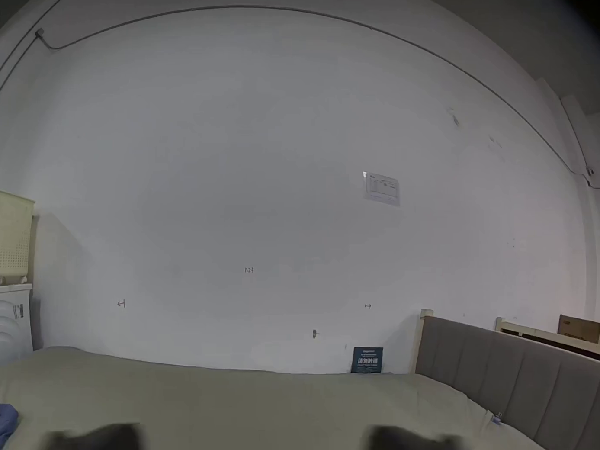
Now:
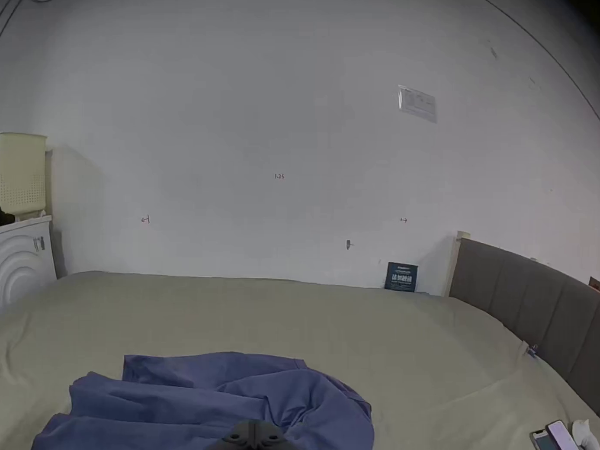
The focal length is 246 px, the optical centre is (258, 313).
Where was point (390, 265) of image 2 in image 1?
[356, 350]
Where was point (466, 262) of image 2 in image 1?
[430, 339]
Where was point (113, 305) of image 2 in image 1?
[87, 391]
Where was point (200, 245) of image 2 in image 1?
[172, 333]
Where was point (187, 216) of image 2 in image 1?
[161, 305]
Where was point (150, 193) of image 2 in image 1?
[127, 277]
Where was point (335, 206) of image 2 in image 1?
[302, 297]
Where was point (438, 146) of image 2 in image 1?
[401, 229]
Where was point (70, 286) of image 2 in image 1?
[46, 361]
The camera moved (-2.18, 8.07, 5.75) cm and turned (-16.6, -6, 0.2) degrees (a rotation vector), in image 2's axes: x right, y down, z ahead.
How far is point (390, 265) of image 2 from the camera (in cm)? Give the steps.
Same point in image 1: (356, 350)
Lens distortion: too large to triangulate
Estimated depth ~ 107.8 cm
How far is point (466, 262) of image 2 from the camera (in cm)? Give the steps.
Same point in image 1: (430, 339)
Lens distortion: too large to triangulate
Estimated depth ~ 87.0 cm
